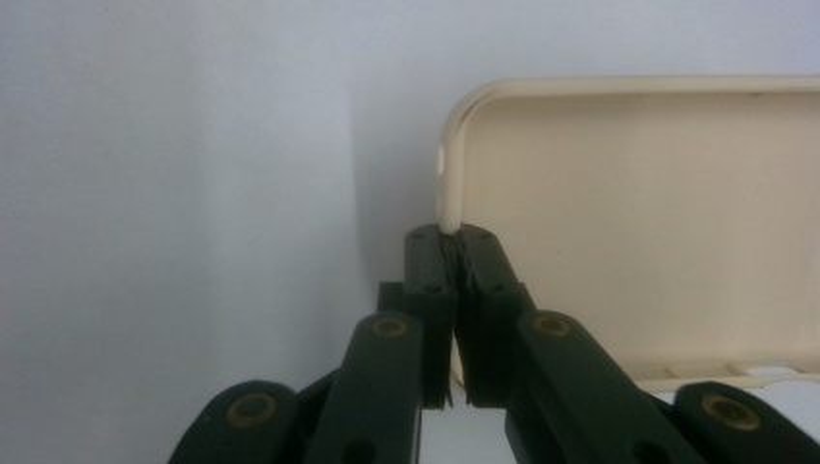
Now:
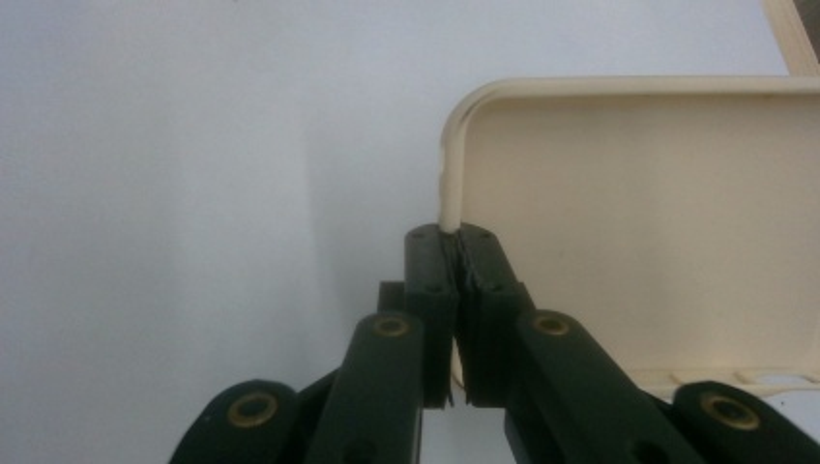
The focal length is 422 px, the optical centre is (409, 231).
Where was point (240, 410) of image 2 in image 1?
on the gripper
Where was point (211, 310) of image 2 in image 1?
[94, 257]
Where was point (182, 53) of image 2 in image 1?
out of view
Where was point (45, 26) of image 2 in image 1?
out of view
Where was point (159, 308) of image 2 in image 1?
[21, 252]
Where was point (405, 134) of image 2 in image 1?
[372, 30]
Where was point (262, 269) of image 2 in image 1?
[163, 208]
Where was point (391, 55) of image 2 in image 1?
out of view
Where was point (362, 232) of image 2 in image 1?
[301, 166]
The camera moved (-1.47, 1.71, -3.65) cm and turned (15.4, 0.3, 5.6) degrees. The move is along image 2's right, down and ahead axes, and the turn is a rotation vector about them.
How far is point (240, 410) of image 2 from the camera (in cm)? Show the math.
Same point in image 1: it moves with the camera, so can't triangulate
Depth ≈ 5.4 cm
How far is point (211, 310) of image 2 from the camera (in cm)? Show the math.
Same point in image 1: (94, 257)
Lens distortion: small
Without the rotation = (94, 257) rotated by (-15.4, -0.3, -5.6) degrees = (80, 410)
Disparity in x = 80 - 211 = -131 px
Pixels from centre = 80 - 409 = -329 px
Depth = (focal length × move right - pixels from centre × move ahead) / disparity = (422 × (-1.47) - (-329) × (-3.65)) / (-131) = (-620.34 - 1200.85) / (-131) = -1821.19 / (-131) = 13.9 cm
